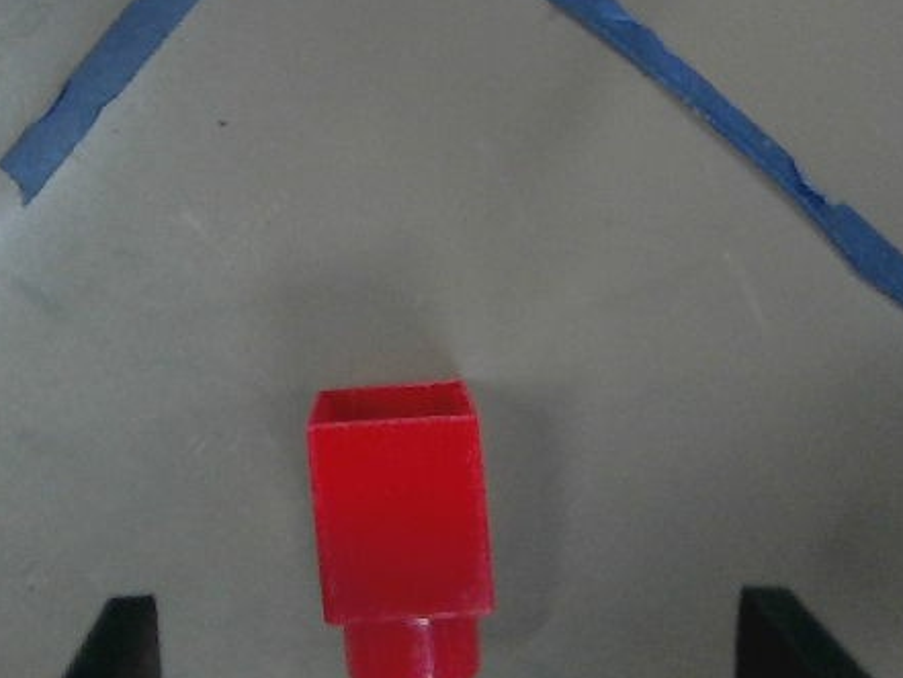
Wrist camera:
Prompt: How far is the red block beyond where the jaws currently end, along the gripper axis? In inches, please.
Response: 0.4 inches

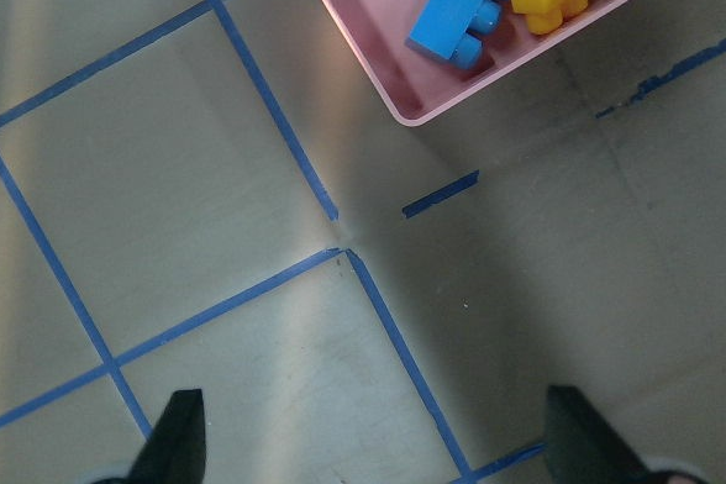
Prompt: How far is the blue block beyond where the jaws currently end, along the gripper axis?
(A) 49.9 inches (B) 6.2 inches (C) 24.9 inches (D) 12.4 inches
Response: D

